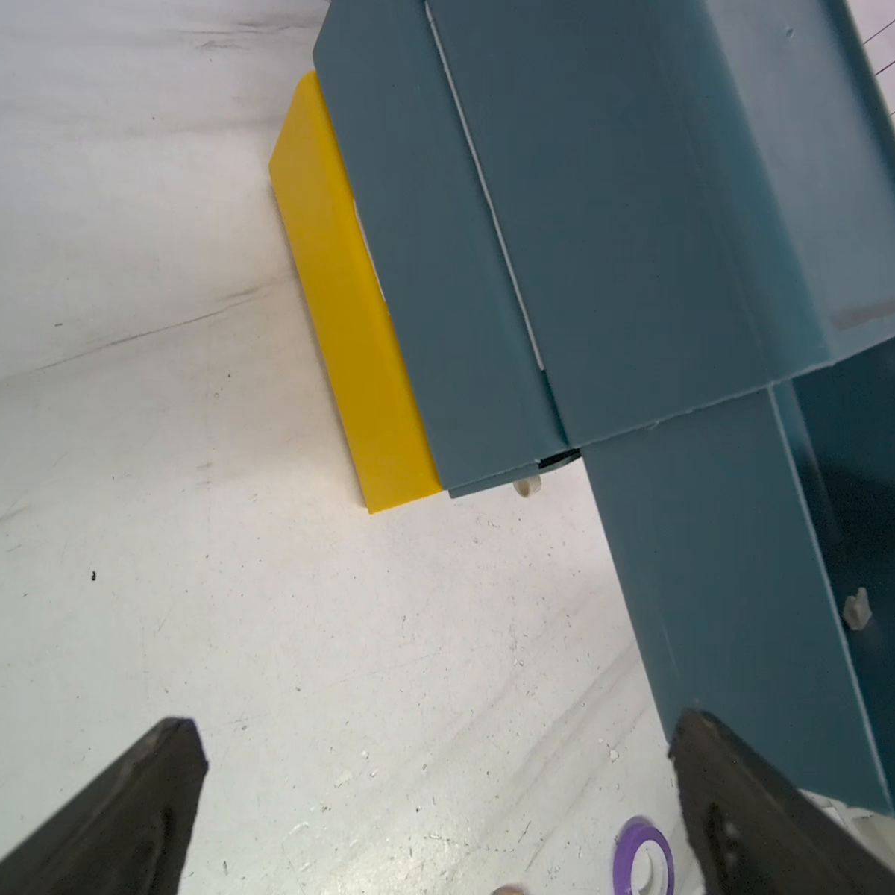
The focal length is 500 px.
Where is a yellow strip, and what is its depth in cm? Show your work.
Position in the image: (385, 430)
Edge pixels: (288, 113), (406, 502)
Size in the image = sqrt((406 - 288)^2 + (502 - 113)^2) = 407 px
Physical size ≈ 19.6 cm
Depth = focal length * physical size / size in the image = 500 * 19.6 / 407 = 24.1 cm
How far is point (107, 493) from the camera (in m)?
0.22
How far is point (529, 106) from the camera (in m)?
0.15
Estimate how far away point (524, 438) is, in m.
0.17
